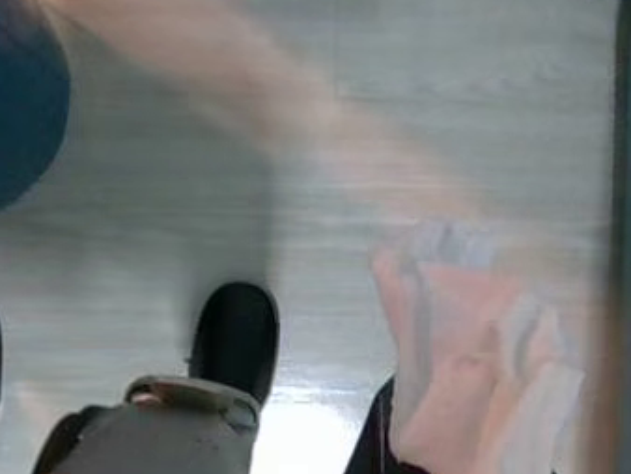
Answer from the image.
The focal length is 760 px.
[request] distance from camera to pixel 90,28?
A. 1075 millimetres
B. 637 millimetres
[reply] B
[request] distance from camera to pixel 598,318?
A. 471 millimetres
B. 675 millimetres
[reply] B
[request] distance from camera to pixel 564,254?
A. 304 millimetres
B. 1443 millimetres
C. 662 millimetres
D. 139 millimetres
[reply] C
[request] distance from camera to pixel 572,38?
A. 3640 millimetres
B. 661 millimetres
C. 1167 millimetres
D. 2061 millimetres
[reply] B
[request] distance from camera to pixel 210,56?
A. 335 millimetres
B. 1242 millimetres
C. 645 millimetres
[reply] C
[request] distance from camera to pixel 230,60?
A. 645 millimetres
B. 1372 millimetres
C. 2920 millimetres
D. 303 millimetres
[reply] A
